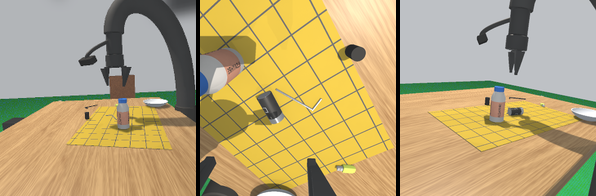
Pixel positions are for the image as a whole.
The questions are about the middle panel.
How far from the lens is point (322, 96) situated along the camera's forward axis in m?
0.25

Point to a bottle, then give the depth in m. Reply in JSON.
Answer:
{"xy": [211, 72], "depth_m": 0.151}

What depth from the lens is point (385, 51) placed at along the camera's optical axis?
222 millimetres

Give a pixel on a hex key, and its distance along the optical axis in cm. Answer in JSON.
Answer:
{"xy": [299, 102], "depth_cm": 25.4}

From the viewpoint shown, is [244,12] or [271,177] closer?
[244,12]

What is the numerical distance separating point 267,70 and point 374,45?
0.533 ft

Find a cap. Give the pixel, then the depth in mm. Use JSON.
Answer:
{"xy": [355, 52], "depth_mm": 193}

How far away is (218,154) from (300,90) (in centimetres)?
23.0

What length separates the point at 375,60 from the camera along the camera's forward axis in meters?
0.23

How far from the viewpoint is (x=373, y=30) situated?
0.688 feet

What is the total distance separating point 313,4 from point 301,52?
63 mm

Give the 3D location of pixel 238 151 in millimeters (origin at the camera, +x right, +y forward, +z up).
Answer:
(-125, 309, -113)

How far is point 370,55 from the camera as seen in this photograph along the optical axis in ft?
0.73

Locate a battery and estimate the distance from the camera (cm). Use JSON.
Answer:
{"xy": [271, 107], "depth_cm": 23.3}

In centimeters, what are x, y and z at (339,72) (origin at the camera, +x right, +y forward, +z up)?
(6.5, 23.4, 4.0)

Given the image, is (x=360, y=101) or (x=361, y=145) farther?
(x=361, y=145)

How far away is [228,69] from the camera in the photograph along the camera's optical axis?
0.580 feet

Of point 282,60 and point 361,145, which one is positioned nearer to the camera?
point 282,60

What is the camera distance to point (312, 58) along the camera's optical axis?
0.23 metres

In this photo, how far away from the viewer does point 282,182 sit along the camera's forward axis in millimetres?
351

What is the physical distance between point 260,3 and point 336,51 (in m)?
0.12

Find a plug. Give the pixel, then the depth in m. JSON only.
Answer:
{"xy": [346, 169], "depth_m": 0.314}
